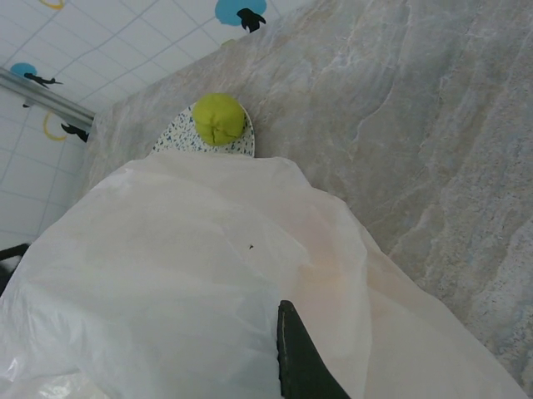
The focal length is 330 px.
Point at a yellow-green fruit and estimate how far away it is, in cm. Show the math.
Pixel: (217, 112)
Edge pixels: (218, 93), (218, 145)
Size in pixels = 145 - 93 = 52 px
Actual size ≈ 6.3 cm
Depth = focal length × actual size / size in pixels = 330 × 6.3 / 52 = 40.0 cm
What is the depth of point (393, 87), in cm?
32.5
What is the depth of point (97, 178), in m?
0.696
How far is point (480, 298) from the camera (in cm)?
23.1
